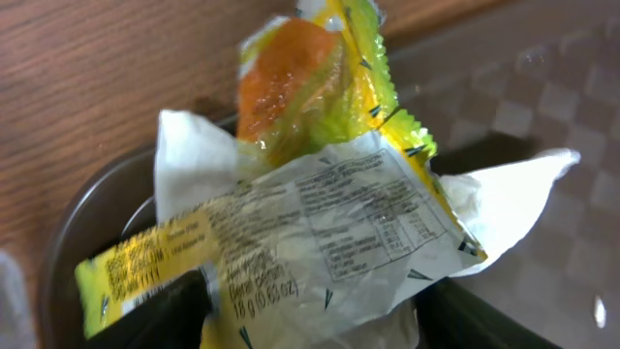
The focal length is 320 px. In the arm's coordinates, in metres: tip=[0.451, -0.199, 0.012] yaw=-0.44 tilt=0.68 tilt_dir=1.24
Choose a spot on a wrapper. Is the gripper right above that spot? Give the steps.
Wrapper: pixel (320, 223)
Where the gripper would land: (309, 286)
Error right in the image ≈ 0.004 m
Error up in the image ≈ 0.018 m
Image right, in the arm's axes = (cos(yaw), sin(yaw)) = (cos(-0.44), sin(-0.44)) = (0.905, -0.426)
Image up, in the arm's axes = (-sin(yaw), cos(yaw)) = (0.426, 0.905)
Move = error right × image right + error up × image up = 0.004 × (0.905, -0.426) + 0.018 × (0.426, 0.905) = (0.011, 0.015) m
New position = tip + move = (0.451, -0.199) + (0.011, 0.015) = (0.462, -0.184) m
Length of the move = √(0.011² + 0.015²) = 0.019 m
Lined up (within 0.02 m)? 0.019 < 0.02, so yes
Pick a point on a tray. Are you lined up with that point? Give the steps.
Tray: pixel (542, 97)
Where the gripper would land: (309, 286)
Error right in the image ≈ 0.083 m
Error up in the image ≈ 0.066 m
Image right, in the arm's axes = (cos(yaw), sin(yaw)) = (cos(-0.44), sin(-0.44)) = (0.905, -0.426)
Image up, in the arm's axes = (-sin(yaw), cos(yaw)) = (0.426, 0.905)
Move = error right × image right + error up × image up = 0.083 × (0.905, -0.426) + 0.066 × (0.426, 0.905) = (0.103, 0.024) m
New position = tip + move = (0.451, -0.199) + (0.103, 0.024) = (0.554, -0.175) m
Length of the move = √(0.103² + 0.024²) = 0.106 m
Lined up (within 0.02 m)? 0.106 ≥ 0.02, so no
